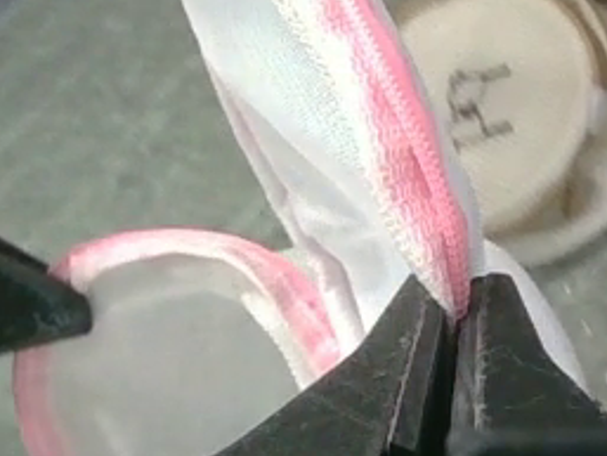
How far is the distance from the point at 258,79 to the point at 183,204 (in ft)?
1.69

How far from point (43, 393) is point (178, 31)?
42.5cm

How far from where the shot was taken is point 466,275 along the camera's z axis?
127 mm

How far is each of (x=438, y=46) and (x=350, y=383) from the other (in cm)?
50.0

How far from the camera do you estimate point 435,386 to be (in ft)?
0.34

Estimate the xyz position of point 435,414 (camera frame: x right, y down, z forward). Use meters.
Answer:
(0.013, 0.018, 0.101)

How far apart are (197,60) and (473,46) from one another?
24.3 cm

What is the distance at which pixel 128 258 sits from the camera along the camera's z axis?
36.2 centimetres

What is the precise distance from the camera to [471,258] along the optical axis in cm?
12.9

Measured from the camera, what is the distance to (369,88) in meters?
0.13

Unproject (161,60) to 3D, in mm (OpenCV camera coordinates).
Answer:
(-99, -121, 764)

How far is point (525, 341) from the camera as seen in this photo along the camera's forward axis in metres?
0.11

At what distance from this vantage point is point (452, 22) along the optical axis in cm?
58.0

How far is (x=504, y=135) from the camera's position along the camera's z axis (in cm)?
52.8

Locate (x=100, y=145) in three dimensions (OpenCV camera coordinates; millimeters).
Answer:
(-138, -59, 755)

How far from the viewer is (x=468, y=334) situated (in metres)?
0.11

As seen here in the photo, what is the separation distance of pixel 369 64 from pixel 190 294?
23.6cm
